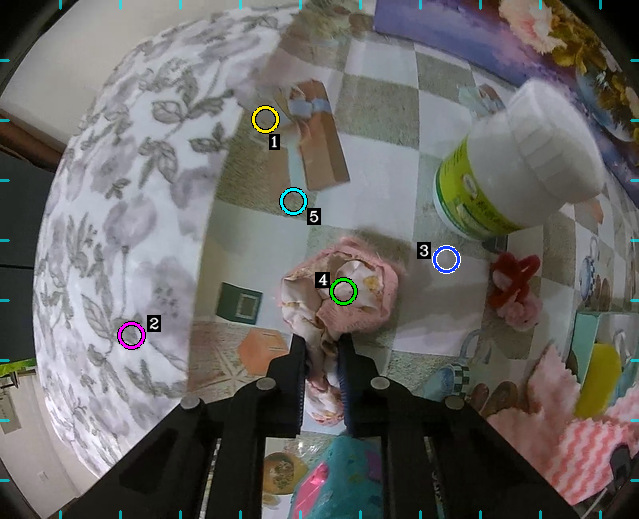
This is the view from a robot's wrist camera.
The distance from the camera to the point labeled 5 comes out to 0.14 m.
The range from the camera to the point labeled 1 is 0.13 m.
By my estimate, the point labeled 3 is 0.14 m from the camera.
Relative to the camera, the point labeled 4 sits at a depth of 0.11 m.
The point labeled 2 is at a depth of 0.14 m.
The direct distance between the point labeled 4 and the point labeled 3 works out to 0.08 m.
